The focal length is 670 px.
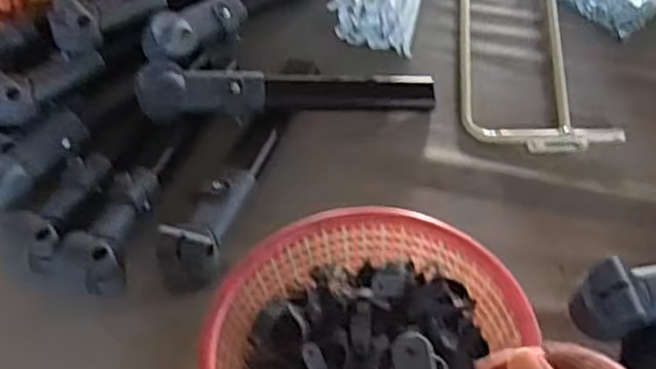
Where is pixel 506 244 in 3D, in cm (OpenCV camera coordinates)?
(20.8, 7.0, 78.3)

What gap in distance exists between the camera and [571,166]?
85.1 centimetres

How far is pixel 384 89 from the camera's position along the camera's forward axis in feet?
3.040

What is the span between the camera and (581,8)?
103.3 centimetres

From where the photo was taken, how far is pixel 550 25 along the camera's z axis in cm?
101.7

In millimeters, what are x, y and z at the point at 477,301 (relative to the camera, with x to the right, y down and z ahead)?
(151, 119, 678)

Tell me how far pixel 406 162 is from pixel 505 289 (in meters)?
0.277

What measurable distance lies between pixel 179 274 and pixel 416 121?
0.377 meters

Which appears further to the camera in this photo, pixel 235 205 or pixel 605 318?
pixel 235 205

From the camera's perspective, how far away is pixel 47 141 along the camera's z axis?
2.898 ft

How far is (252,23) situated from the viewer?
109.5cm

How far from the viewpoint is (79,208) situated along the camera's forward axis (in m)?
0.800

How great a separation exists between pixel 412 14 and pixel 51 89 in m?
0.526

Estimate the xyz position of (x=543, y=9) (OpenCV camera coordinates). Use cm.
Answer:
(33.4, -27.1, 104.9)

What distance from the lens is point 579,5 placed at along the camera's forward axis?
103.6 cm

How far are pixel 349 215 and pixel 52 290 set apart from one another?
0.356 meters

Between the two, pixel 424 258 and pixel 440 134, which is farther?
pixel 440 134

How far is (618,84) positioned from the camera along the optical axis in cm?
92.0

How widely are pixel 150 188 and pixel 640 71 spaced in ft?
2.212

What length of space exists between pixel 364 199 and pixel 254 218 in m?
0.141

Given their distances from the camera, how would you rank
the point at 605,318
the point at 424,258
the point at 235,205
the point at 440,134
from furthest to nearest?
1. the point at 440,134
2. the point at 235,205
3. the point at 424,258
4. the point at 605,318

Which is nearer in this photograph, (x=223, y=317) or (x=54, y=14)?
(x=223, y=317)

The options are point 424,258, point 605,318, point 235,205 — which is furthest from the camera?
point 235,205
